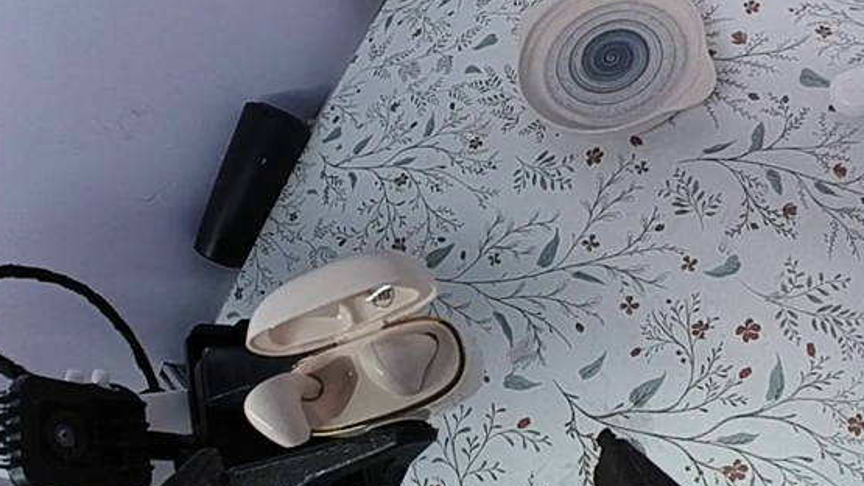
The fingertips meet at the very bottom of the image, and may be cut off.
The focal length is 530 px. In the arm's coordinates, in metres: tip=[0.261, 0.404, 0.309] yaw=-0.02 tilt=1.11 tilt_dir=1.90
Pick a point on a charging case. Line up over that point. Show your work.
Charging case: at (357, 301)
Spot straight below the gripper: (660, 470)
Error right in the image: about -0.018 m
Error up in the image: about 0.043 m
Image right, in the arm's axes = (cos(yaw), sin(yaw)) = (cos(-0.02), sin(-0.02)) = (1.000, -0.020)
Image up, in the arm's axes = (-sin(yaw), cos(yaw)) = (0.020, 1.000)
Move = error right * image right + error up * image up = -0.018 * (1.000, -0.020) + 0.043 * (0.020, 1.000) = (-0.017, 0.043) m
New position = tip + move = (0.261, 0.404) + (-0.017, 0.043) = (0.244, 0.447) m
Distance to move = sqrt((-0.017)^2 + 0.043^2) = 0.046 m
Lined up before the move (within 0.02 m)? 0.046 >= 0.02, so no
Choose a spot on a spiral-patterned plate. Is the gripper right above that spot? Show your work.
Spiral-patterned plate: at (615, 58)
Spot straight below the gripper: (660, 470)
Error right in the image: about 0.044 m, ignoring height (the point only appears left of the landing spot because of the viewpoint)
Error up in the image: about 0.347 m
Image right, in the arm's axes = (cos(yaw), sin(yaw)) = (cos(-0.02), sin(-0.02)) = (1.000, -0.020)
Image up, in the arm's axes = (-sin(yaw), cos(yaw)) = (0.020, 1.000)
Move = error right * image right + error up * image up = 0.044 * (1.000, -0.020) + 0.347 * (0.020, 1.000) = (0.051, 0.346) m
New position = tip + move = (0.261, 0.404) + (0.051, 0.346) = (0.312, 0.750) m
Distance to move = sqrt(0.051^2 + 0.346^2) = 0.350 m
Lined up (within 0.02 m)? 0.350 >= 0.02, so no
